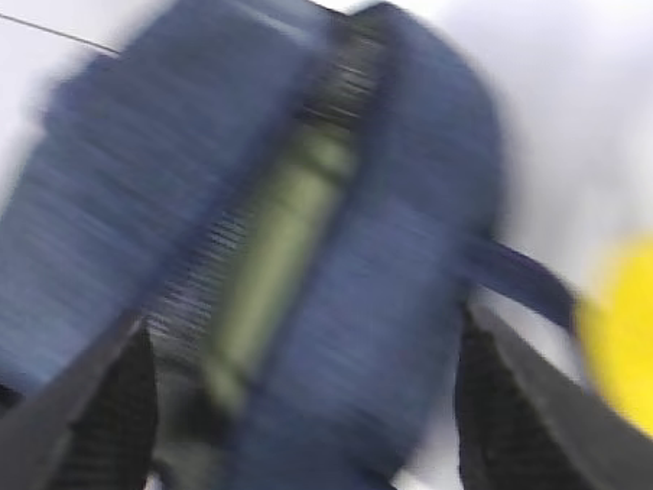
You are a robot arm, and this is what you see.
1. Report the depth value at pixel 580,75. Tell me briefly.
About 11.7 inches from the camera.
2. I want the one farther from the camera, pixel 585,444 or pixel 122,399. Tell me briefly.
Pixel 122,399, I'd say.
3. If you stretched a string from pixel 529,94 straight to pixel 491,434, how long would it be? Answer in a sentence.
I get 10.1 inches.
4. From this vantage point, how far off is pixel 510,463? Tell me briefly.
3.8 inches or so.
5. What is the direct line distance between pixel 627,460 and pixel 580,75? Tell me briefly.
Straight line: 9.8 inches.
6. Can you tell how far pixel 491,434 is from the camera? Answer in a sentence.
That's 4.0 inches.
